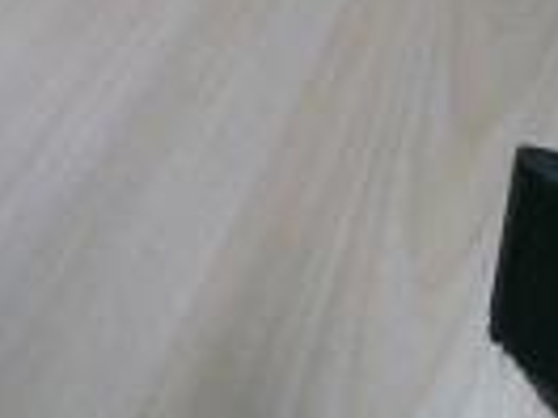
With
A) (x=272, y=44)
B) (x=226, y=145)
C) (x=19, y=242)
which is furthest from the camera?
(x=272, y=44)

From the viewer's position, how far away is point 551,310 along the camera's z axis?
99mm

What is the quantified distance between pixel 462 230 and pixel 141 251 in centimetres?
6.5

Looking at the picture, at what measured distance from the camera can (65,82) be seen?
0.19m

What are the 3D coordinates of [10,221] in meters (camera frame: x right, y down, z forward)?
(-0.052, 0.003, 0.171)

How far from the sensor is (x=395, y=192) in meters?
0.20

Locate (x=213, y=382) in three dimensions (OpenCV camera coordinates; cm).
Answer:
(-1.2, 3.0, 16.3)

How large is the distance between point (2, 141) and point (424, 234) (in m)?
0.09

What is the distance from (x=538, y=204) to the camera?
0.10 meters

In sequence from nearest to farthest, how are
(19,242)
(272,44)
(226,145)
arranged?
1. (19,242)
2. (226,145)
3. (272,44)

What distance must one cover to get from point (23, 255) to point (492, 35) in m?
0.13

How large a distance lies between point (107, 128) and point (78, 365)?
0.05 m

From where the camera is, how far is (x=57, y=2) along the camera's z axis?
0.21 metres

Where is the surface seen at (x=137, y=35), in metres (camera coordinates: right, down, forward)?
(-0.033, -0.040, 0.207)

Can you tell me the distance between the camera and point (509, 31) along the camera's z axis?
233 mm

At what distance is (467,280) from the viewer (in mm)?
187

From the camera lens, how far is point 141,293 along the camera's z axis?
169 mm

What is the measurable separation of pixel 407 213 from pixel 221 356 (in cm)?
5.2

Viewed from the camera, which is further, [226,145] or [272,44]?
[272,44]

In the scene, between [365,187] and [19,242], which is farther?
[365,187]

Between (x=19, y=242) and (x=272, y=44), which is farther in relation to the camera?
(x=272, y=44)

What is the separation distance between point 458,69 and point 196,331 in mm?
95

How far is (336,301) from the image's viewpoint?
17.8 centimetres
